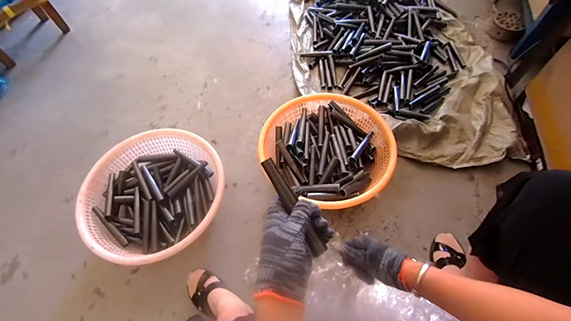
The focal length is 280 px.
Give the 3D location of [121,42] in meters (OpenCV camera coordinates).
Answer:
(-0.763, -0.547, 1.306)

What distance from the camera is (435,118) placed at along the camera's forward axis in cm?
98.4

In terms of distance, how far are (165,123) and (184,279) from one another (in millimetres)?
575

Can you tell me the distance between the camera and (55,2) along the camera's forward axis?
4.731ft

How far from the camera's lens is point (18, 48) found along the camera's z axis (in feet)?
4.272

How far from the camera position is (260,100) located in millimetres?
1118

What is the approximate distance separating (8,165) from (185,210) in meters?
0.746

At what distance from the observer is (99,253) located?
0.716 m

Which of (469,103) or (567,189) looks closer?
(567,189)

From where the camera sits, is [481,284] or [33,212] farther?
[33,212]

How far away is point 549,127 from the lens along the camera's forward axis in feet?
2.773

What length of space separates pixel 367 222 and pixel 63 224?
3.124 ft

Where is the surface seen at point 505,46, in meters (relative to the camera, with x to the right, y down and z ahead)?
(0.913, -0.472, 1.167)

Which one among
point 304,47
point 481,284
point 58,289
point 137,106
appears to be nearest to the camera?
point 481,284

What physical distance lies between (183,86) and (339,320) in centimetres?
101.2

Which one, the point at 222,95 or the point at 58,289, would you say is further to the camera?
the point at 222,95

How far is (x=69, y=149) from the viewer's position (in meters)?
1.050

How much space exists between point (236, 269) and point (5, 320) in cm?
61.7

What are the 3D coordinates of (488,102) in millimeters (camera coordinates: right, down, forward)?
(724, -207, 1001)

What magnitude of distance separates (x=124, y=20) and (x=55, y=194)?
35.68 inches

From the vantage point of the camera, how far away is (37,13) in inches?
53.76

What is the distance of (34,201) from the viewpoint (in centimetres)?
94.5

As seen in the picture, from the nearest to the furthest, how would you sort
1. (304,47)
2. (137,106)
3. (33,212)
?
(33,212), (137,106), (304,47)
